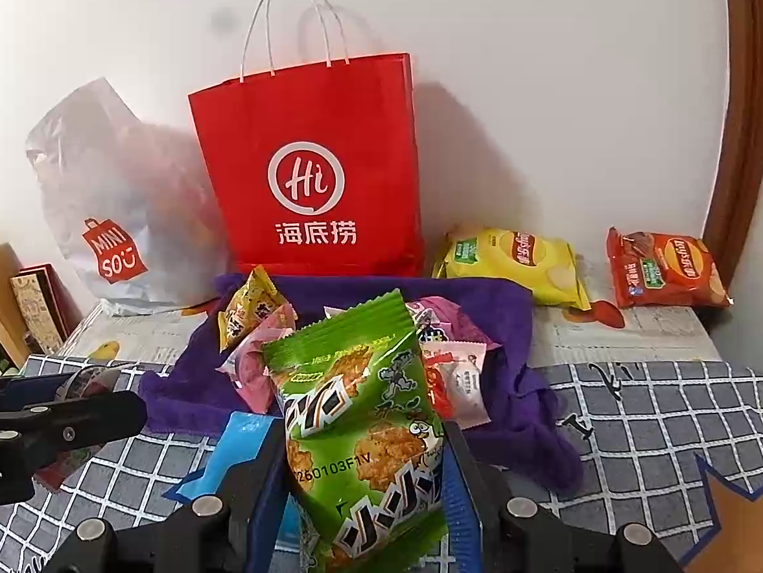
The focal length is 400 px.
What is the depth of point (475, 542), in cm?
7.1
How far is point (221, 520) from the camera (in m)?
0.073
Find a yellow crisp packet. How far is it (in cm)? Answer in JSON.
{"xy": [519, 265], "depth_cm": 44.4}
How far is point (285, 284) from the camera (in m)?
0.476
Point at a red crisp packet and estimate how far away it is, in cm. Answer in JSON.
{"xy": [662, 271], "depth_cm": 41.2}
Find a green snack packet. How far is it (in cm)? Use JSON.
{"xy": [363, 466], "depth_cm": 9.8}
